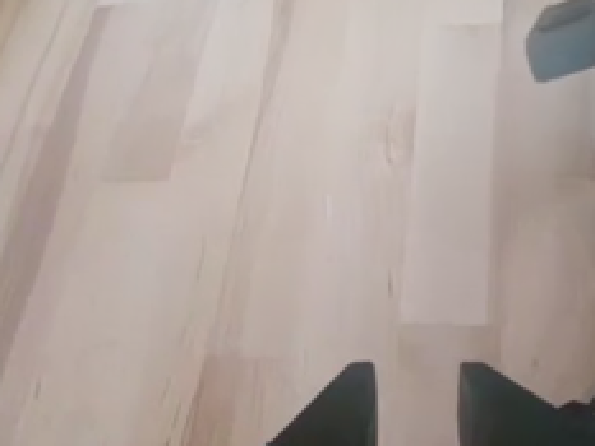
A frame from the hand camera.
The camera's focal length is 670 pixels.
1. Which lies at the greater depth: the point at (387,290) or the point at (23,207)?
point at (23,207)
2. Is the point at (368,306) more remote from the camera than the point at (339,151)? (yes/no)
No.
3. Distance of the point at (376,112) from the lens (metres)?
0.377
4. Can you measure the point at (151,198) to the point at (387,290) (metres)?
0.149
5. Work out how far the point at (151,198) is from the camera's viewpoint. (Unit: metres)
0.387
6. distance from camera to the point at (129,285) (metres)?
0.360
